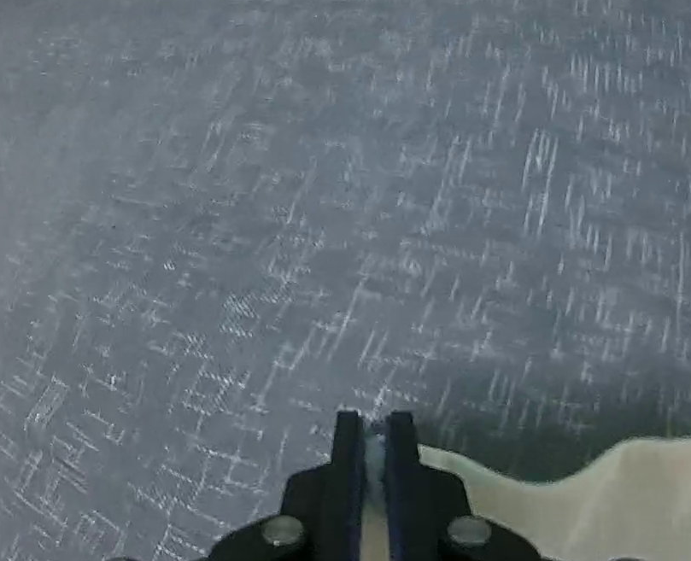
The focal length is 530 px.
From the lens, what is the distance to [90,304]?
0.652 feet

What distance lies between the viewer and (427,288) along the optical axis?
16.9 centimetres

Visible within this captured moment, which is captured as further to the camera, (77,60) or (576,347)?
(77,60)

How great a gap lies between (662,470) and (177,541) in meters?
0.148

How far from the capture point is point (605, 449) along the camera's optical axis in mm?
133

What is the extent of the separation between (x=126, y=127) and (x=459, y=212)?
0.568 feet

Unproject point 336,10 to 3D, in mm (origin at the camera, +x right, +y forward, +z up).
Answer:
(-6, 250, 142)

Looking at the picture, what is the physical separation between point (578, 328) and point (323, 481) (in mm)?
96

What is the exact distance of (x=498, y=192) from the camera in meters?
0.180

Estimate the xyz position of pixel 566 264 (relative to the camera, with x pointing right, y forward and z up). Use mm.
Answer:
(73, 162, 6)

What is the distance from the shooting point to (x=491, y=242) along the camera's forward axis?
17.2 cm

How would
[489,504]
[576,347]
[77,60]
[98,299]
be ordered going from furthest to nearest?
1. [77,60]
2. [98,299]
3. [576,347]
4. [489,504]

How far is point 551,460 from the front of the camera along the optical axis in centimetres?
13.6

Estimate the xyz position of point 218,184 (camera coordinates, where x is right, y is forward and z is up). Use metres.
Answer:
(-0.053, 0.210, 0.040)

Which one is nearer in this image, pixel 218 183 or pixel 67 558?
pixel 67 558

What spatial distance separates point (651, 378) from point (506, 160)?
0.095 metres

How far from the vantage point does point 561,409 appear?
14.2 centimetres

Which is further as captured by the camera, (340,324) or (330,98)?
(330,98)

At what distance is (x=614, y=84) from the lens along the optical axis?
0.633 ft

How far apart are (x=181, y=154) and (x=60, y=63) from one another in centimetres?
17.2

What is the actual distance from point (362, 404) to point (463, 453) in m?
0.034

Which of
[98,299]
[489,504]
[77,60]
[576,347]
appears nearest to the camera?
[489,504]

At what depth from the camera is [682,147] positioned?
0.172 metres
